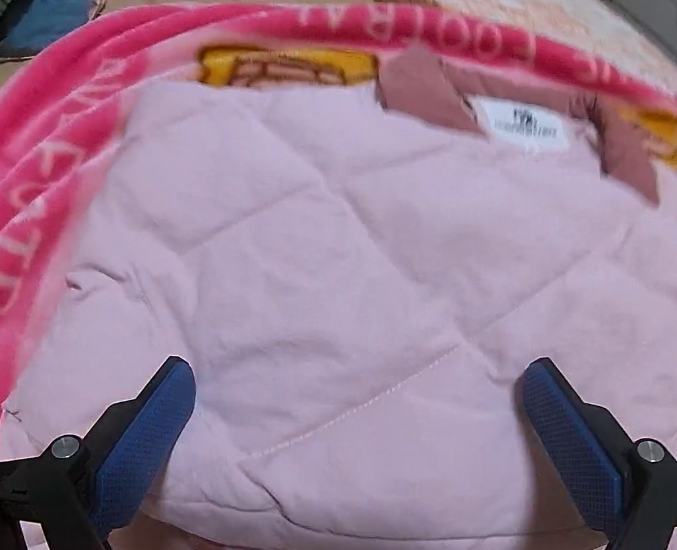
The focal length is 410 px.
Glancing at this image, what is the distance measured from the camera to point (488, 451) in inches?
4.06

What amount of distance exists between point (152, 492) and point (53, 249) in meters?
0.177

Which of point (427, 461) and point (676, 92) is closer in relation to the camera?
point (427, 461)

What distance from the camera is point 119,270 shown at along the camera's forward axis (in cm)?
13.4

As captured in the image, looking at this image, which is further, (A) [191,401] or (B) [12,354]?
(B) [12,354]

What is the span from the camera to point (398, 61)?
10.54 inches

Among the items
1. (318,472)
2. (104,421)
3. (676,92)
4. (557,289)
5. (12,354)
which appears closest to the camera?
(104,421)

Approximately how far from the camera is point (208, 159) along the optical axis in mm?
156

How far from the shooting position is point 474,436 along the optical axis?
0.348 ft

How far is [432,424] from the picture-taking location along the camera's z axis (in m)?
0.109

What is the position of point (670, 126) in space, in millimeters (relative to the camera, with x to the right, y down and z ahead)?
(417, -181, 359)

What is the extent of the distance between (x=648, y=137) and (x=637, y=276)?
345 millimetres

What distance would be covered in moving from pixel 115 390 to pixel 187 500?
4.2cm

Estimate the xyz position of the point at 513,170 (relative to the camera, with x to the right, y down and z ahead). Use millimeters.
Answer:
(78, -46, 165)

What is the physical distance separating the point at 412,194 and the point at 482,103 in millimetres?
193

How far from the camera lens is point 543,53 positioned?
1.193 feet

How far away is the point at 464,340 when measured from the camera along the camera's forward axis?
12.4 centimetres

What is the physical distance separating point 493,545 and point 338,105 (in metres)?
0.185

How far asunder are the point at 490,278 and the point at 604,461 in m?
0.079

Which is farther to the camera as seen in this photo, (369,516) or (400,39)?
(400,39)

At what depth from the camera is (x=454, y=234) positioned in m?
0.141

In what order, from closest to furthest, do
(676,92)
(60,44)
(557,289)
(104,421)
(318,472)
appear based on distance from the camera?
(104,421) < (318,472) < (557,289) < (60,44) < (676,92)

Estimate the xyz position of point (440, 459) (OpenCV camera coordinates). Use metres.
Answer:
(0.028, 0.052, 0.102)
